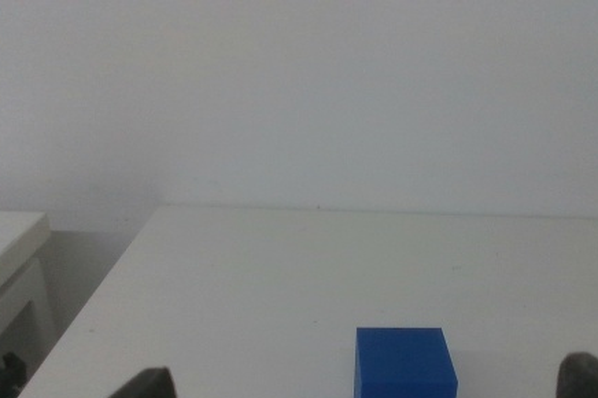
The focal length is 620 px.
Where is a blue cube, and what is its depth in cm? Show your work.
Location: (403, 389)
Endpoints: (355, 391), (456, 391)
Span in the image = 456 - 355 = 101 px
Real span ≈ 5.2 cm
Distance = focal length × real span / span in the image = 620 × 5.2 / 101 = 31.9 cm
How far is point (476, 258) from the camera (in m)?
0.564
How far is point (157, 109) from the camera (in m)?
0.610
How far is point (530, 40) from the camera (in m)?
0.564
